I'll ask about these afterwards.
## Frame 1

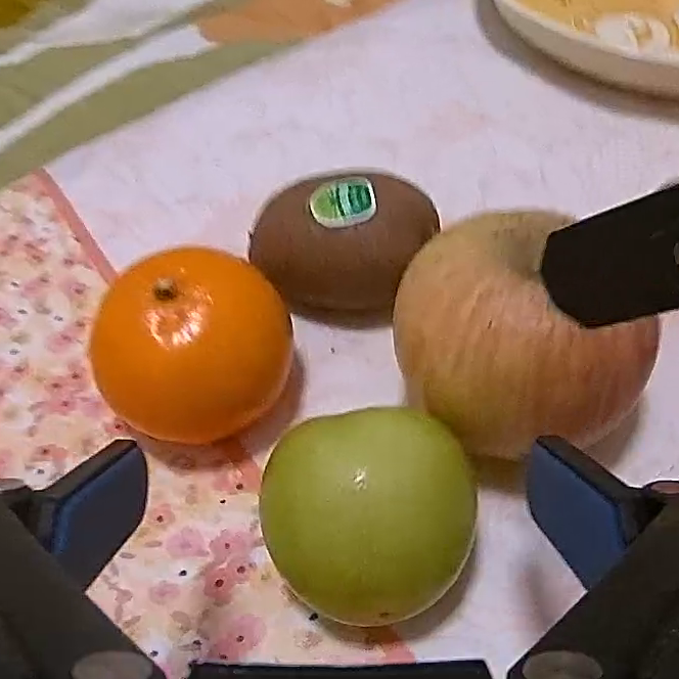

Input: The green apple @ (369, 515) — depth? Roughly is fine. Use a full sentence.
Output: The green apple @ (369, 515) lies at roughly 17 cm from the camera.
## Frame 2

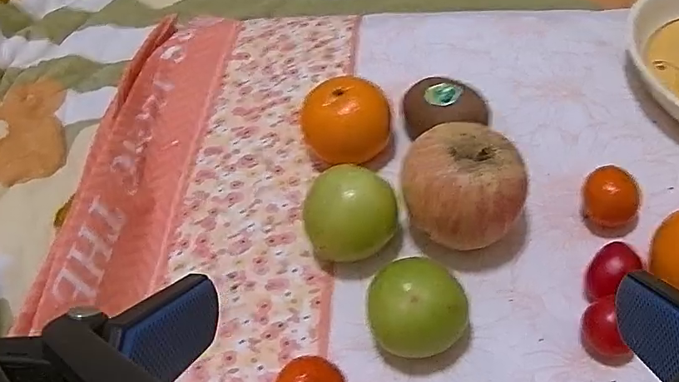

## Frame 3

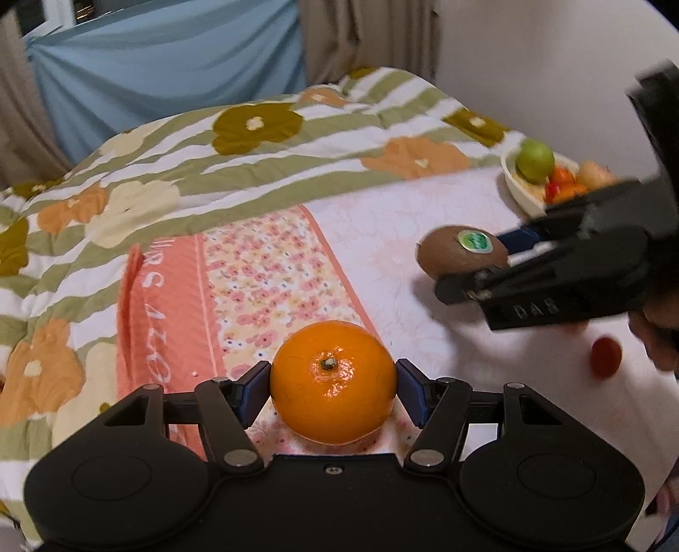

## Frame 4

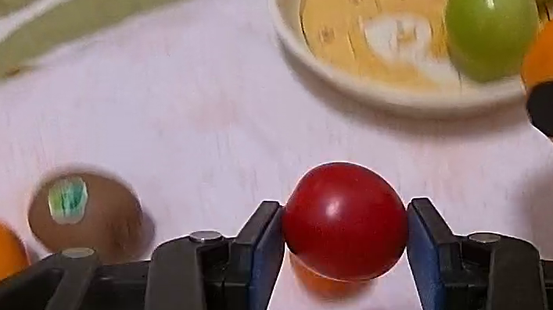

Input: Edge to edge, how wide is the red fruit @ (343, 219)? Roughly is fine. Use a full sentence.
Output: To grasp the red fruit @ (343, 219), the gripper must open about 3 cm.
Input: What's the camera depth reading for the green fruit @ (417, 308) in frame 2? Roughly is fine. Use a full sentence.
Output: The camera is separated from the green fruit @ (417, 308) in frame 2 by 29 cm.
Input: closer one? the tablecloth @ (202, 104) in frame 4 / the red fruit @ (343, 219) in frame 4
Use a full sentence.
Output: Out of the tablecloth @ (202, 104) in frame 4 and the red fruit @ (343, 219) in frame 4, closest to the camera is the red fruit.
